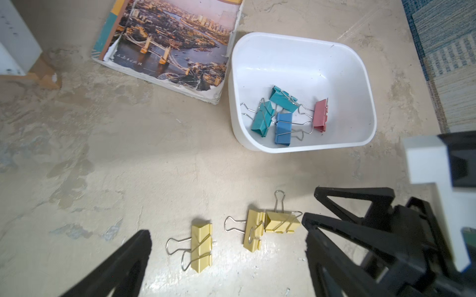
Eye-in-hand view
In the wrist camera image, does the book need to be moved right or left to be at the blue clip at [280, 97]?
=> right
Is advancing the gripper 8.9 centimeters too little to take its fingertips up to the book? Return a boolean.
=> true
To reach the book in this image, which way should the blue clip go vertically?
=> up
